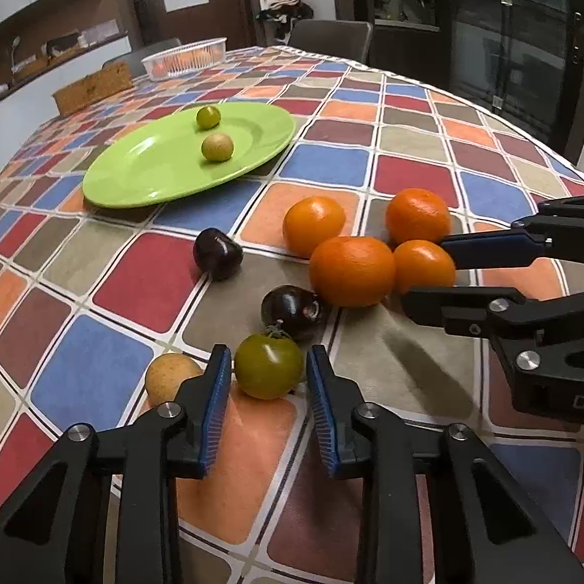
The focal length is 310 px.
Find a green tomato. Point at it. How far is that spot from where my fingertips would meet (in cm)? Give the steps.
Where the fingertips would meet: at (267, 355), depth ≈ 13.1 cm
Green tomato: at (267, 365), depth ≈ 11.2 cm
Forward = object depth − fingertip depth = 11.2 − 13.1 = -1.9 cm
Right of the fingertips ≈ 0.0 cm
Down from the fingertips ≈ -0.1 cm
Straight-line distance = √(forward² + right² + down²) = √((-1.9)² + 0.0² + (-0.1)²) = 1.9 cm
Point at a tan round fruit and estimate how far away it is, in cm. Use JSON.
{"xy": [165, 374], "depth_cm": 11.4}
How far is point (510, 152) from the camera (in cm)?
25.0
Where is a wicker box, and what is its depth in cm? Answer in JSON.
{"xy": [110, 80], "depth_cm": 69.6}
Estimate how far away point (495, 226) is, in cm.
17.5
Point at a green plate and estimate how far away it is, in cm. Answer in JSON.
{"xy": [157, 163], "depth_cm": 28.3}
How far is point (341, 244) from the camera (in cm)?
13.2
